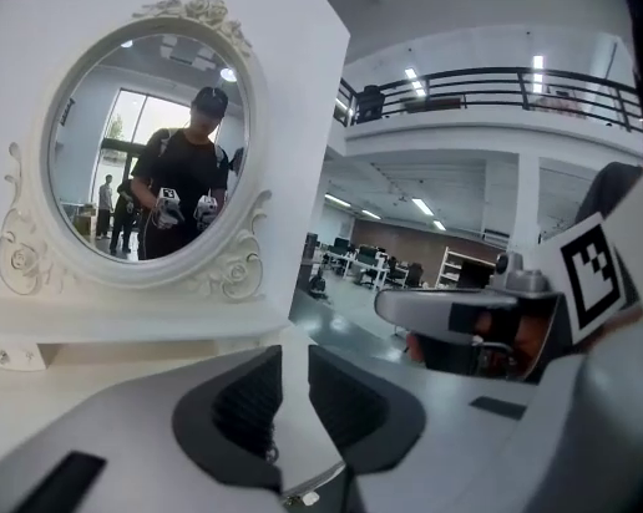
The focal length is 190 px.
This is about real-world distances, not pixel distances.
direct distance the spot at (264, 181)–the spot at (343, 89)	3.39 m
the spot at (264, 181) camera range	0.47 m
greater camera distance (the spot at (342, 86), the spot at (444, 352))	the spot at (342, 86)
